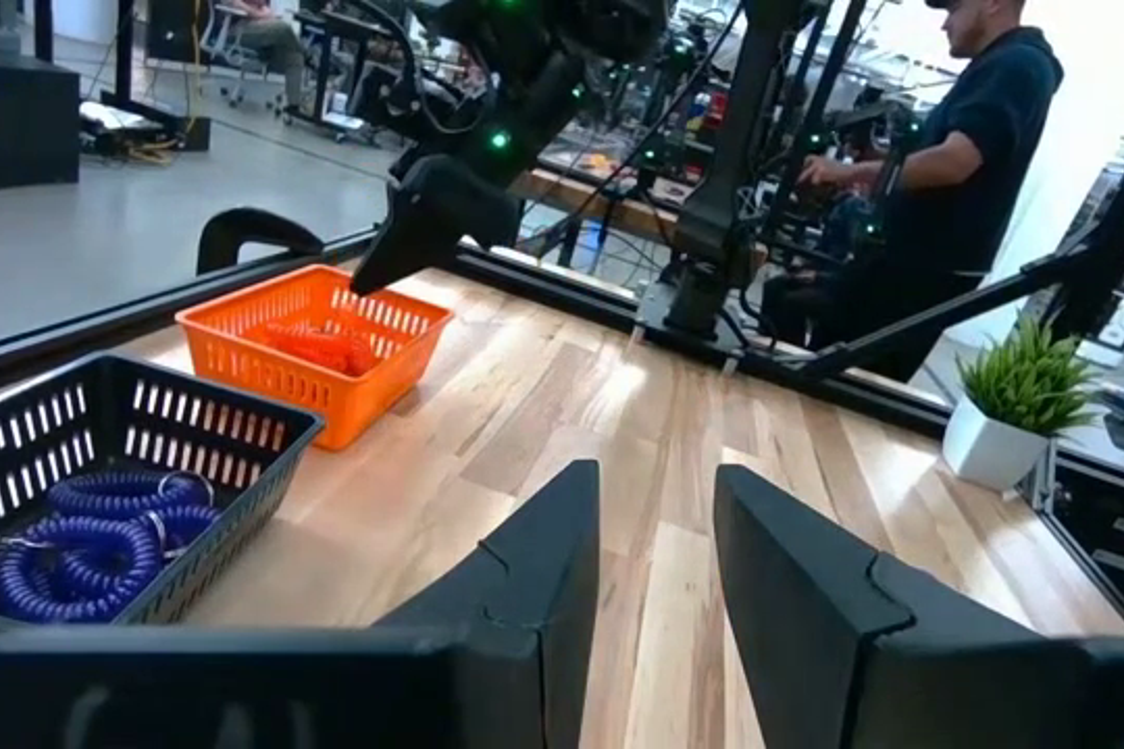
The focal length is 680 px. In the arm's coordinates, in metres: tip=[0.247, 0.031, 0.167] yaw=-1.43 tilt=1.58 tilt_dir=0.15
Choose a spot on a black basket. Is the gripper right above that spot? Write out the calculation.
Black basket: at (63, 450)
Spot straight below the gripper: below the picture
Error right in the picture ~ -0.230 m
Error up in the picture ~ 0.180 m
Picture right, in the arm's axes = (cos(yaw), sin(yaw)) = (cos(-1.43), sin(-1.43)) = (0.140, -0.990)
Picture up, in the arm's axes = (-sin(yaw), cos(yaw)) = (0.990, 0.140)
Move = error right * picture right + error up * picture up = -0.230 * (0.140, -0.990) + 0.180 * (0.990, 0.140) = (0.146, 0.253) m
Target = tip + move = (0.247, 0.031) + (0.146, 0.253) = (0.393, 0.284) m
Length of the move = sqrt(0.146**2 + 0.253**2) = 0.292 m
Lined up (within 0.02 m)? 0.292 >= 0.02, so no
